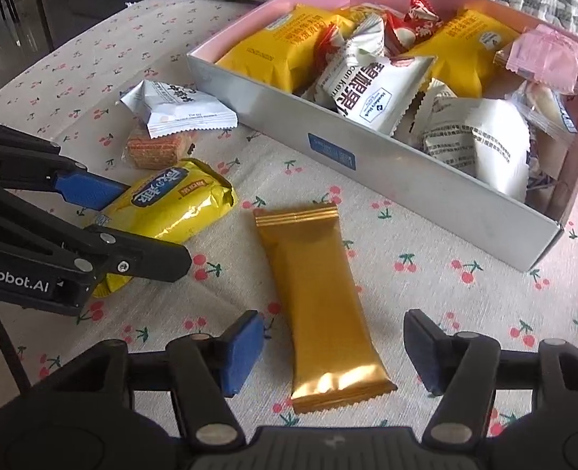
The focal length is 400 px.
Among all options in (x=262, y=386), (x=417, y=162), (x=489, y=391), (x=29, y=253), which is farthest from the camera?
(x=417, y=162)

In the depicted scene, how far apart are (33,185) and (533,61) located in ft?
0.918

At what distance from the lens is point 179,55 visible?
35.4 centimetres

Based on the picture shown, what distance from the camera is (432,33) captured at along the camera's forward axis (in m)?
0.253

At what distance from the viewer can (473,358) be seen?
0.257ft

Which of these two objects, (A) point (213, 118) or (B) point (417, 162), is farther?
(A) point (213, 118)

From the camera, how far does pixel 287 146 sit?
24.9 centimetres

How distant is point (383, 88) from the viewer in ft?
0.669

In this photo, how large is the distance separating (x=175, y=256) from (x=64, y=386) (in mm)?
106

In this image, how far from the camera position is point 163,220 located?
18.7 cm

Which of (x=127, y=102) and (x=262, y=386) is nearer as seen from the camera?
(x=262, y=386)

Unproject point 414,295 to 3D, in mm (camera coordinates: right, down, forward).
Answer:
(59, 29, 180)

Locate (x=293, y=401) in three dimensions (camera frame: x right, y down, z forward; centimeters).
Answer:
(0.1, 6.4, 14.3)

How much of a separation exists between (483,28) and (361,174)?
0.480 feet

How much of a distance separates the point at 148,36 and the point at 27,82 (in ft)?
0.522

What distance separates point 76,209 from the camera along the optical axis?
0.787 ft

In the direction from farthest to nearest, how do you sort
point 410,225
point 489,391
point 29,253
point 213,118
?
point 213,118 → point 410,225 → point 29,253 → point 489,391

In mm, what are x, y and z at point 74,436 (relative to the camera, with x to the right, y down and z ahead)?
(-37, 33, 53)

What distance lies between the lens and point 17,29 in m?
1.796

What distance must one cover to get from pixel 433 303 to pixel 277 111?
0.457ft

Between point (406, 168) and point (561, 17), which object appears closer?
point (406, 168)

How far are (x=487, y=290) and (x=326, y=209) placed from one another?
0.092 meters

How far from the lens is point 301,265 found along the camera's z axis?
0.182 m
